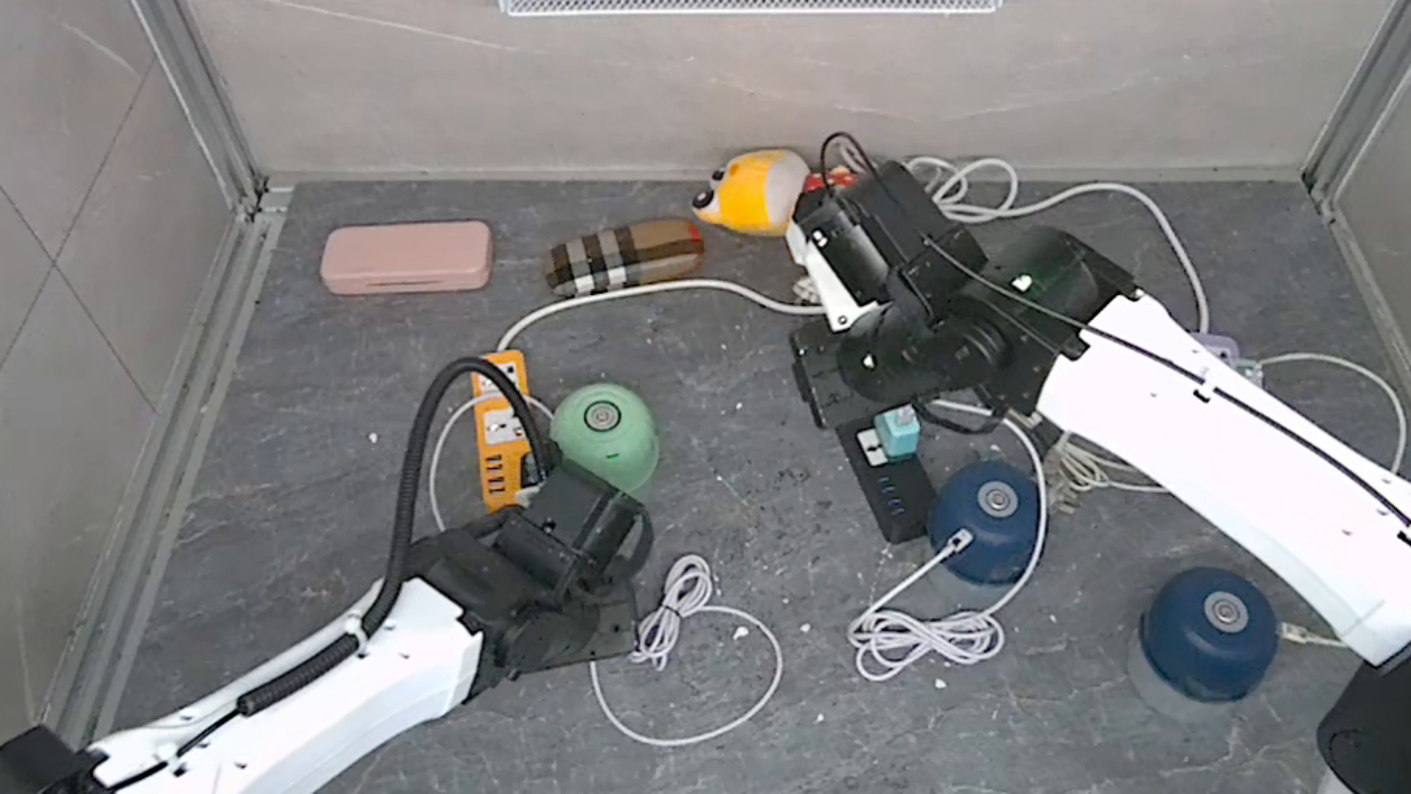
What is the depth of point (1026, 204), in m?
1.199
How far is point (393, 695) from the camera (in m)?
0.540
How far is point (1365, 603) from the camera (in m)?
0.463
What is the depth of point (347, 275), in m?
1.129
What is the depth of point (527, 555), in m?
0.667
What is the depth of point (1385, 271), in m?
1.206
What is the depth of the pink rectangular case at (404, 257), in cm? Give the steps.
Physical size ≈ 16.9 cm
Edges: (319, 257), (488, 257)
Size in the image = 488 - 319 = 169 px
Focal length ≈ 1130 px
Depth = focal length * physical size / size in the image = 1130 * 16.9 / 169 = 113.0 cm
